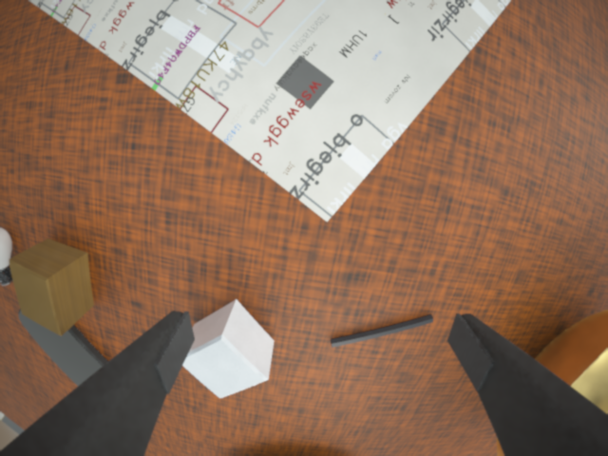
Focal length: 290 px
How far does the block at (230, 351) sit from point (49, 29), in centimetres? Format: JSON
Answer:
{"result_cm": 22.4}
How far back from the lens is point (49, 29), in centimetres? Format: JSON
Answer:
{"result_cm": 10.1}
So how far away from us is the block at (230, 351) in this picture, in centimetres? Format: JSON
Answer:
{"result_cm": 12.2}
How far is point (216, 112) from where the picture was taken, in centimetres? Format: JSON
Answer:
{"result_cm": 12.3}
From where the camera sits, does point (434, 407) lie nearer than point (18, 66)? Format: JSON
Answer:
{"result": false}
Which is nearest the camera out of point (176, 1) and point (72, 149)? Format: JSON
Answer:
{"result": "point (176, 1)"}
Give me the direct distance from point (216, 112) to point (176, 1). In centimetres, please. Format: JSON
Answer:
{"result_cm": 6.7}
